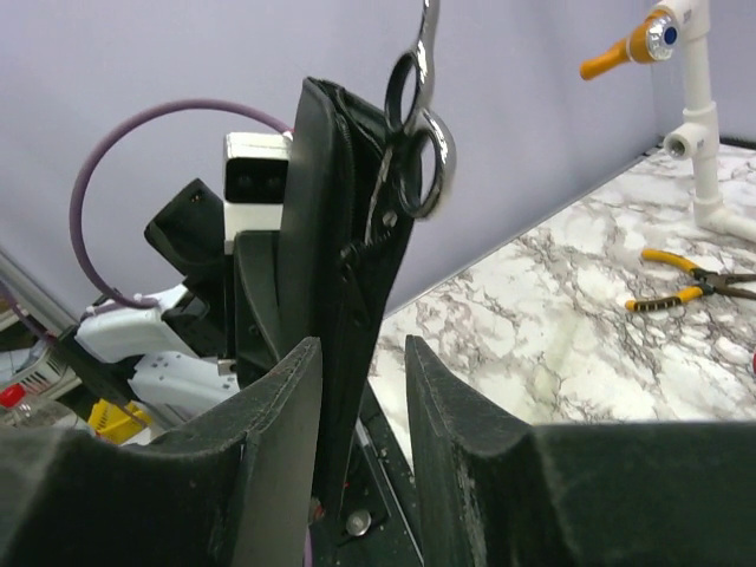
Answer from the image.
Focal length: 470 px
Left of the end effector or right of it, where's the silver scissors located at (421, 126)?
I'd say right.
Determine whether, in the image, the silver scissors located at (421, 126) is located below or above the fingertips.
The silver scissors located at (421, 126) appears above the fingertips in the image.
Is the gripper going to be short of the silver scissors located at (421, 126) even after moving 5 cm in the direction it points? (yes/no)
No.
